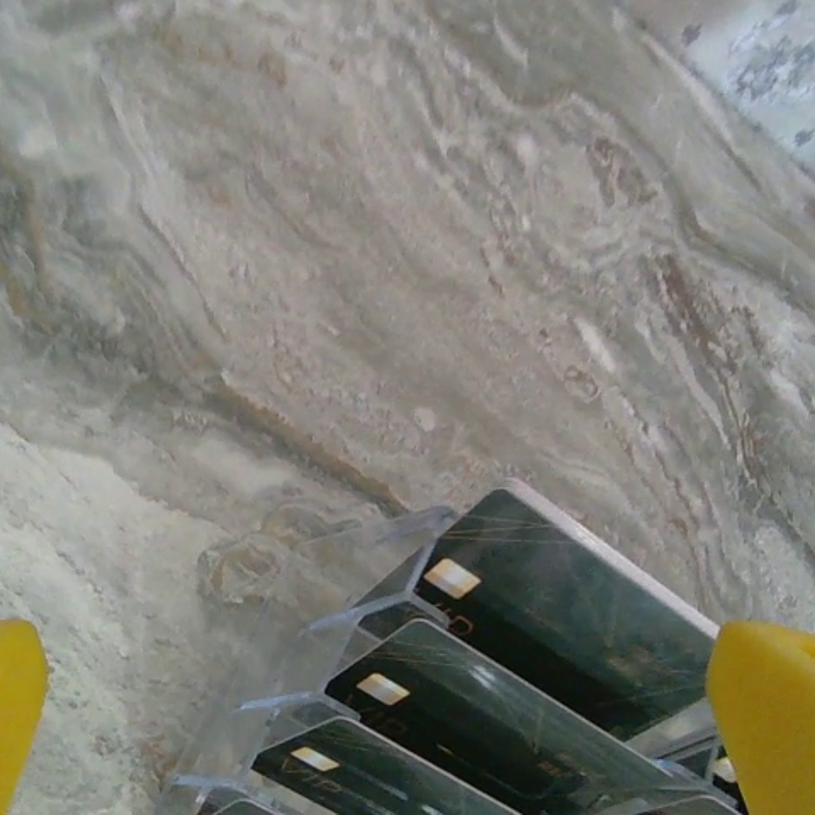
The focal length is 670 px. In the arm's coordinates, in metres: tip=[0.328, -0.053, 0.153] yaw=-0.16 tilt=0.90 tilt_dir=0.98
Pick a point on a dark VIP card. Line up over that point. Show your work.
Dark VIP card: pixel (552, 610)
Where the gripper would land: (170, 652)
Offset right in the picture: about 0.069 m
Offset up in the picture: about 0.010 m
Picture right, in the arm's axes = (cos(yaw), sin(yaw)) = (cos(-0.16), sin(-0.16)) = (0.987, -0.159)
Picture up, in the arm's axes = (-sin(yaw), cos(yaw)) = (0.159, 0.987)
Move = offset right * picture right + offset up * picture up = 0.069 * (0.987, -0.159) + 0.010 * (0.159, 0.987) = (0.070, -0.001) m
Goal = tip + move = (0.328, -0.053) + (0.070, -0.001) = (0.398, -0.054) m
Distance to move = sqrt(0.070^2 + (-0.001)^2) = 0.070 m
Lined up to begin with (within 0.02 m)? 0.070 >= 0.02, so no
